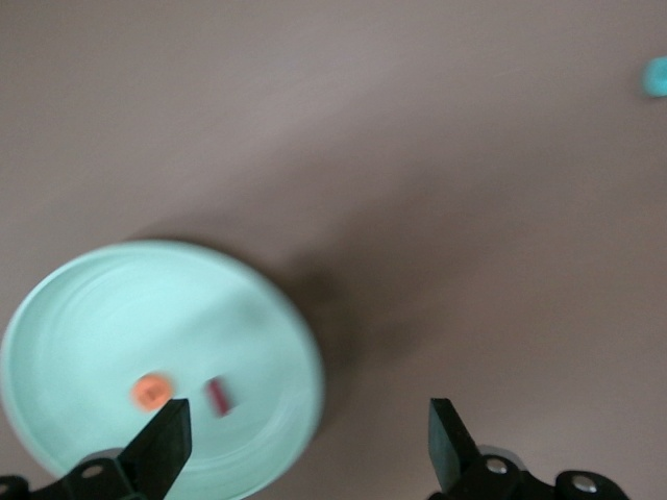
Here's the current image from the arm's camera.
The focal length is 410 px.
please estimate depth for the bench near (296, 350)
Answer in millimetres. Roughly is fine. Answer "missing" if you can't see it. missing
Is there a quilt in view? No.
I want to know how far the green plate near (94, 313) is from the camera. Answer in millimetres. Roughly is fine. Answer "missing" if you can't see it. Approx. 261 mm.
